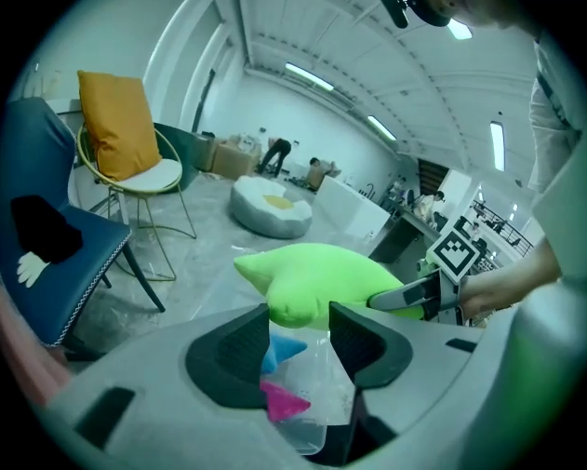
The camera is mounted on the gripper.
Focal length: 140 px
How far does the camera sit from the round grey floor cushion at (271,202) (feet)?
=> Seen from the camera, the round grey floor cushion at (271,202) lies at a depth of 4.2 ft.
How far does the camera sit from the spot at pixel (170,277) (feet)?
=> Seen from the camera, the spot at pixel (170,277) lies at a depth of 2.0 ft.
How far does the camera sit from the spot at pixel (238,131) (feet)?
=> Seen from the camera, the spot at pixel (238,131) lies at a depth of 10.7 ft.
